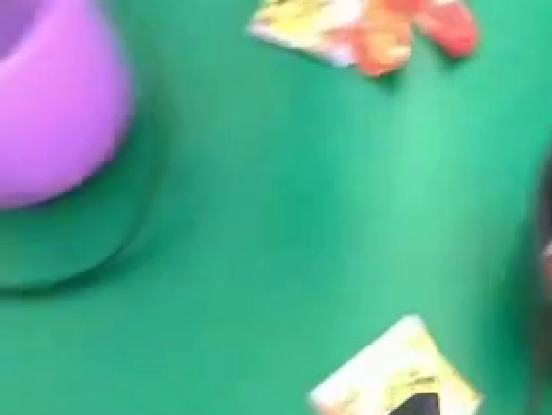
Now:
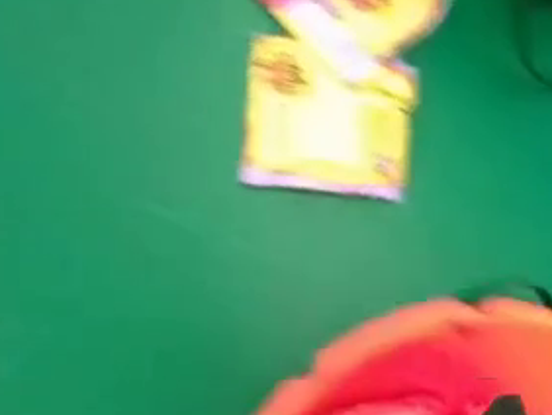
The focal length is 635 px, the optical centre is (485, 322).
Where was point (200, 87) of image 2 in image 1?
out of view
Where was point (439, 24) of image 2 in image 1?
out of view
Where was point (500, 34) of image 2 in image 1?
out of view
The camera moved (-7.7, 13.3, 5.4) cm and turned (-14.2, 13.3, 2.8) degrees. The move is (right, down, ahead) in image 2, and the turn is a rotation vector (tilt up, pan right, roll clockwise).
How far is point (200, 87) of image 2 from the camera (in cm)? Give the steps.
Same point in image 1: out of view, so can't triangulate
Estimated depth ≈ 30.5 cm
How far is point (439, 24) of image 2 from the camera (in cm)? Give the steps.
Same point in image 1: out of view, so can't triangulate
Estimated depth ≈ 35.4 cm
